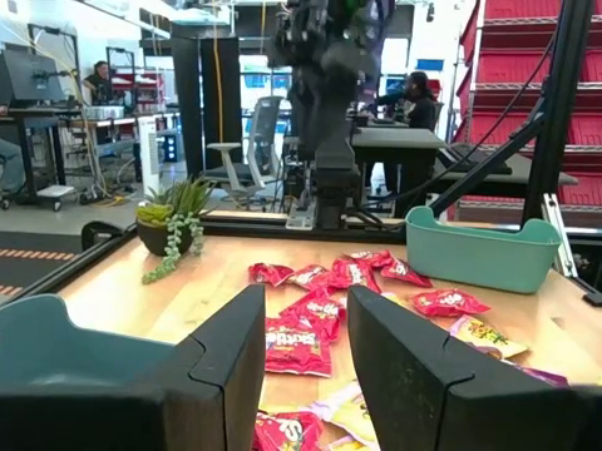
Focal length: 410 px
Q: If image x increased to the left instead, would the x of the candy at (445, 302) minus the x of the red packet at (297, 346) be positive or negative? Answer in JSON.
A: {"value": "negative"}
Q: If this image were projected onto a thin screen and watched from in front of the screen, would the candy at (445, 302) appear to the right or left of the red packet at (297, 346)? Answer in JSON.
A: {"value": "right"}
